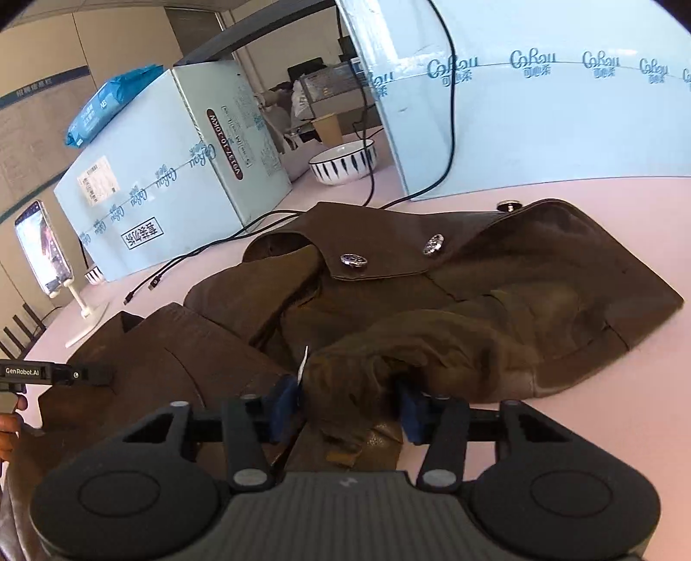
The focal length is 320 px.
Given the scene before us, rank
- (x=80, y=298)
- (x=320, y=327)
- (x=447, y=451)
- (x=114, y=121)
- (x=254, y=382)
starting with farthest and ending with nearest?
(x=80, y=298)
(x=114, y=121)
(x=320, y=327)
(x=254, y=382)
(x=447, y=451)

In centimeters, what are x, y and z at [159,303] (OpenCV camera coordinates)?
(-24.9, -0.1, 38.1)

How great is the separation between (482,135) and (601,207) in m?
0.142

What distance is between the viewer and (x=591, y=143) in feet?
0.800

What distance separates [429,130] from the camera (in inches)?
11.30

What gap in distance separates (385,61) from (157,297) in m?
0.406

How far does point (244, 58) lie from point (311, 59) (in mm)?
859

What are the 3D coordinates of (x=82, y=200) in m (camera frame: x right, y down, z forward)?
(-0.535, -0.211, 0.468)

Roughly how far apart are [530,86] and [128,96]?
496mm

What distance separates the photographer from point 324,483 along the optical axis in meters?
0.054

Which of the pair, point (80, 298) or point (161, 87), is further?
point (80, 298)

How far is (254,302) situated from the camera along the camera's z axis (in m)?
0.228

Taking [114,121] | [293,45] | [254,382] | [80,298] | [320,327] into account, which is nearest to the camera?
[254,382]

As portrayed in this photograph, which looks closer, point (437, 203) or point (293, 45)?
point (437, 203)

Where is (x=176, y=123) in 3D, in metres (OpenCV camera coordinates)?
(-0.228, -0.243, 0.341)

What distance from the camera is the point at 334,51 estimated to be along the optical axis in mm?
2696

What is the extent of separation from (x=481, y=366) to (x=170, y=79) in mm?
459

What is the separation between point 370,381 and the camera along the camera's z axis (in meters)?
0.121

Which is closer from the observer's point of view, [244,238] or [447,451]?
[447,451]

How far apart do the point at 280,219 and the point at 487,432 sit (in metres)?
0.410

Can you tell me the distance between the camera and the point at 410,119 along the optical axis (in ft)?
0.929

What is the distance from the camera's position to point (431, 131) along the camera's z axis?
28.7cm

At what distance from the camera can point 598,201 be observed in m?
0.235
